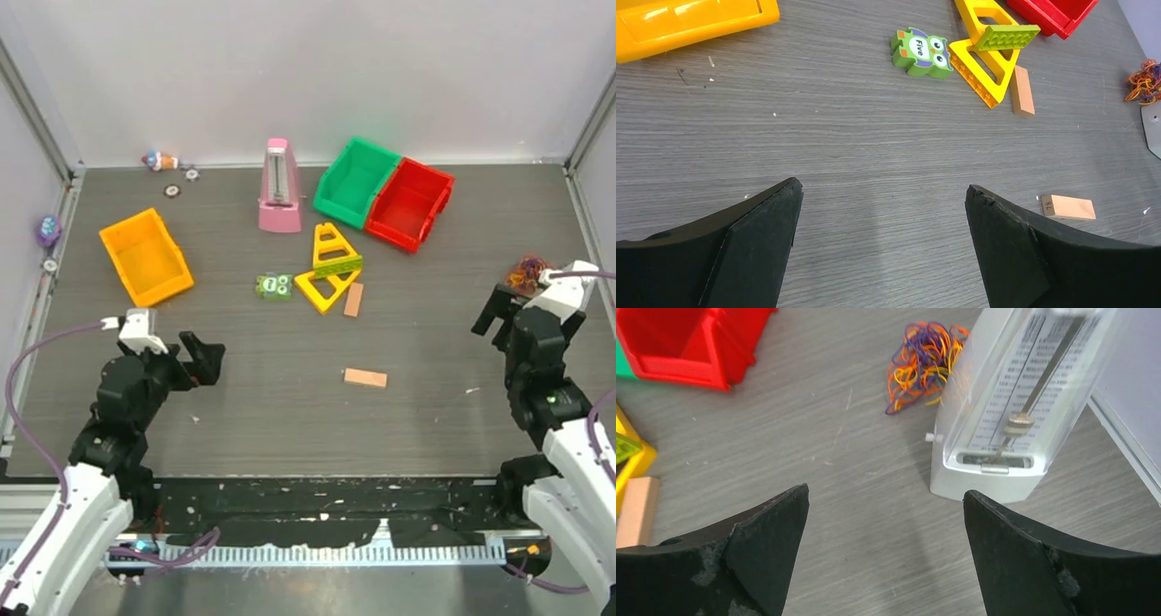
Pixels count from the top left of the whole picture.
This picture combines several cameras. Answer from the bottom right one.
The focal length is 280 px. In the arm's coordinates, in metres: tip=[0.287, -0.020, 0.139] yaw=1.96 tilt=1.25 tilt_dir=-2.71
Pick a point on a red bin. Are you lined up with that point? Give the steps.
Red bin: pixel (680, 347)
Going straight down, the gripper lands at: (903, 528)
Offset right in the picture ≈ -0.290 m
Offset up in the picture ≈ 0.233 m
Picture right, in the arm's axes = (cos(yaw), sin(yaw)) = (cos(1.96), sin(1.96)) = (-0.379, 0.925)
Picture up, in the arm's axes = (-sin(yaw), cos(yaw)) = (-0.925, -0.379)
Move = offset right × picture right + offset up × picture up = -0.290 × (-0.379, 0.925) + 0.233 × (-0.925, -0.379) = (-0.106, -0.357) m
Target = tip + move = (0.287, -0.020) + (-0.106, -0.357) = (0.181, -0.377) m
Distance to move = √((-0.106)² + (-0.357)²) = 0.372 m
Lined up (within 0.02 m)? 0.372 ≥ 0.02, so no
